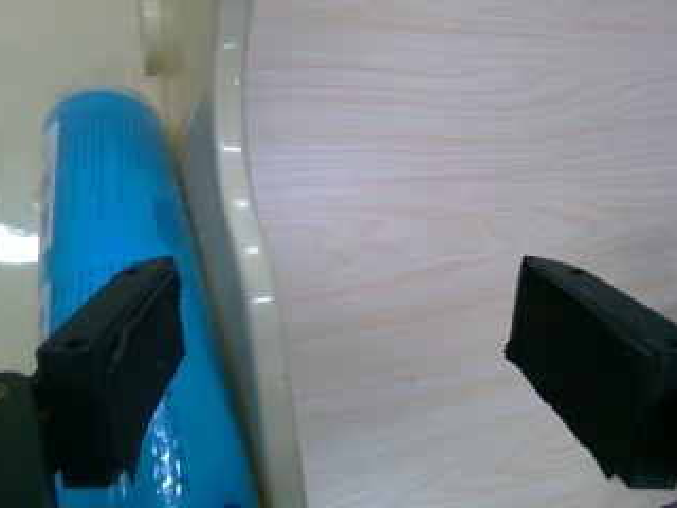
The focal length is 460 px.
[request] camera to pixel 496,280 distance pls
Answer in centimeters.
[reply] 35.7 cm
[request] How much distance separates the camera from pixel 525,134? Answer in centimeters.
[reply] 37.9 cm
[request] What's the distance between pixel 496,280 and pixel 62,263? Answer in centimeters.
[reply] 29.7 cm
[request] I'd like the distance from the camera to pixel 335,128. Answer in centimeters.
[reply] 31.2 cm
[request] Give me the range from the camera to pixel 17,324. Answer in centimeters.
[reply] 23.0 cm
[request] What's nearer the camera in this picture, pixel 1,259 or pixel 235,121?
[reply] pixel 235,121
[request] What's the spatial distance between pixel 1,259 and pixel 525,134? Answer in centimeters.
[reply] 37.4 cm
